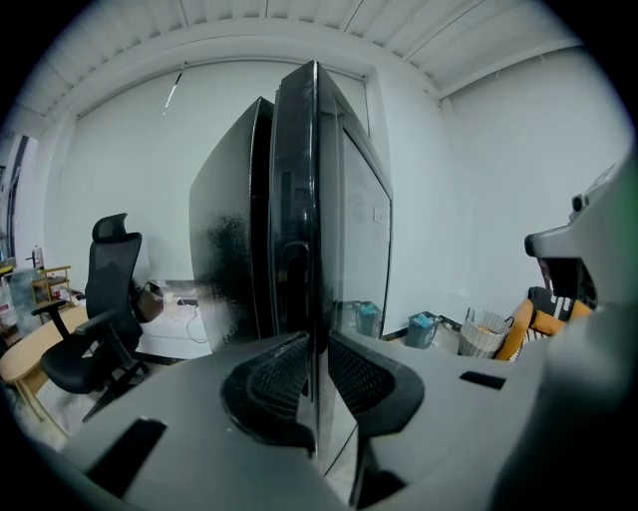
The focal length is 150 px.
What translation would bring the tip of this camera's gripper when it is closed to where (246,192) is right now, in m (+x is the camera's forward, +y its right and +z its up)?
(0.001, -0.066, 0.106)

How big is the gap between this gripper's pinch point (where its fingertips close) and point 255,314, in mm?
63

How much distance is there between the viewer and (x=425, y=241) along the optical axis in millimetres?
1119

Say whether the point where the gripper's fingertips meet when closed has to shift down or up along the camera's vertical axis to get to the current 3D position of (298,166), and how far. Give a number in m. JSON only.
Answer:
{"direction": "up", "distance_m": 0.119}

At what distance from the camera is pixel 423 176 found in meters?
1.039

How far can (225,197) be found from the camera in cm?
13.0

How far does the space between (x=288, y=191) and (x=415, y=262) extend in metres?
1.308

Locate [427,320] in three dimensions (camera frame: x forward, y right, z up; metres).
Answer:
(1.009, 0.881, -0.525)

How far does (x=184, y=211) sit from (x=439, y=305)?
2.388m

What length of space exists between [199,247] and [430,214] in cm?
150.6

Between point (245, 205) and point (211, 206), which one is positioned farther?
point (211, 206)

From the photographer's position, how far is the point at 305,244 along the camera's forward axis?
10.2 cm

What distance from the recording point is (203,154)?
774mm

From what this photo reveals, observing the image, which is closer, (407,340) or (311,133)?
(311,133)

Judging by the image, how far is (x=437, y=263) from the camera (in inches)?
47.09

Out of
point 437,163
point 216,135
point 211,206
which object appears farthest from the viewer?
point 437,163

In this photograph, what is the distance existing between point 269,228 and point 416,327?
1.357 meters

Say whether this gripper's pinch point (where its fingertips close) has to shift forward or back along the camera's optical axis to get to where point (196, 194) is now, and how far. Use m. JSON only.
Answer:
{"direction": "forward", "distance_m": 0.096}

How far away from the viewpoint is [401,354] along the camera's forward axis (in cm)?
6.9

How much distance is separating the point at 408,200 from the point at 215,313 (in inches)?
51.03

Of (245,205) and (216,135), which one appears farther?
(216,135)

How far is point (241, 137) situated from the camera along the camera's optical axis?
11.3 centimetres

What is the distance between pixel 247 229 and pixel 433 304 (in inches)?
68.94

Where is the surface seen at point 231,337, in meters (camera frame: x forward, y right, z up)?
(0.156, -0.106, -0.100)

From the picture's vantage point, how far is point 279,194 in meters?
0.103

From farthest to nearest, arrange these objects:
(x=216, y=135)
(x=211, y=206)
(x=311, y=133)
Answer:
(x=216, y=135) > (x=211, y=206) > (x=311, y=133)

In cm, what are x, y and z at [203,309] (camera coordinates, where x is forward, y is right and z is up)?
(25.7, -23.7, -11.1)
